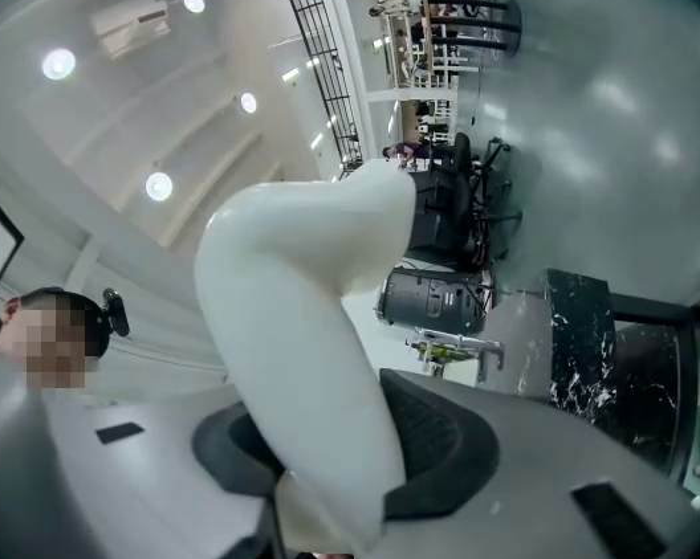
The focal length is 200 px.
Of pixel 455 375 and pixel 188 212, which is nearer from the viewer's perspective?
pixel 455 375

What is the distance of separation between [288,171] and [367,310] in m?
7.528

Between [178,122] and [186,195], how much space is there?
1956 mm

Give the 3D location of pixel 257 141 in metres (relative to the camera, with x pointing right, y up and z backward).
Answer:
(-3.204, 4.875, -5.782)

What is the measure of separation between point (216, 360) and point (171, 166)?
502.1cm

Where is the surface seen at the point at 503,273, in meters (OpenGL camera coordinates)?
(1.307, 0.044, -1.491)

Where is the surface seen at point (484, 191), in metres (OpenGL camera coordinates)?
(1.545, 0.994, -1.950)

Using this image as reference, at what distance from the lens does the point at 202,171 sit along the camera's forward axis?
440.4 centimetres

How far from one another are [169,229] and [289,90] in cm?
547.2

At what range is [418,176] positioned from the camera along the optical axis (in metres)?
2.030

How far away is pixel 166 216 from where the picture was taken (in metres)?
3.833

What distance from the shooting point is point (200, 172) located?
4379 millimetres

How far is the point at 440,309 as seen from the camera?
1.738 meters

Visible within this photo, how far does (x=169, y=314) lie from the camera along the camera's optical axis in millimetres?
1412

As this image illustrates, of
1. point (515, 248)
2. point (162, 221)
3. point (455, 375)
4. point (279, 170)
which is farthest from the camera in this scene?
point (279, 170)

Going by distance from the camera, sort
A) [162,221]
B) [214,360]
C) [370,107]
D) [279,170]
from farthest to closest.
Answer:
[279,170] → [370,107] → [162,221] → [214,360]

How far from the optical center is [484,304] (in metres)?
1.586

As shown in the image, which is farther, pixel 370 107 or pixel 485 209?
pixel 370 107

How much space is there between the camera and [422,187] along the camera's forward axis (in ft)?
6.434

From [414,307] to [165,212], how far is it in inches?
232.87

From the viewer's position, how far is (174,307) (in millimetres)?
1460

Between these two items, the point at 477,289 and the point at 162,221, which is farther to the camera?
the point at 162,221

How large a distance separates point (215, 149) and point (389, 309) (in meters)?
6.500
